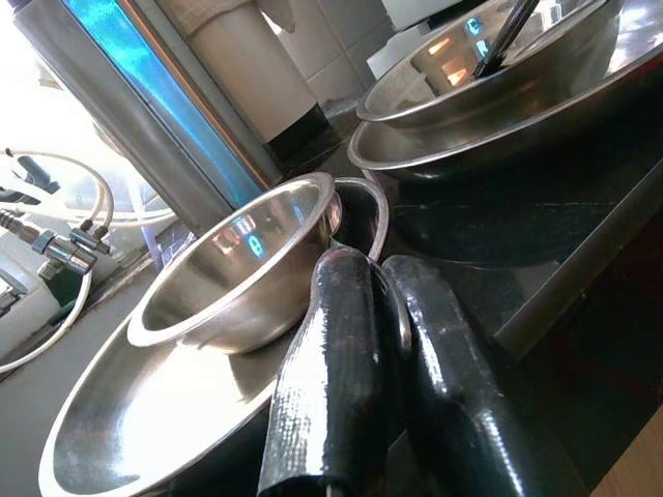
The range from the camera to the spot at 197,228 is 40.6 centimeters.
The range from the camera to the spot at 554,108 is 16.0 centimeters.
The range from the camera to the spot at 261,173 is 39.6 centimeters.
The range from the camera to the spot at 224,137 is 37.7 centimeters.
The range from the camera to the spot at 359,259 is 8.1 centimeters.
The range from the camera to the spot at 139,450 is 18.6 centimeters.
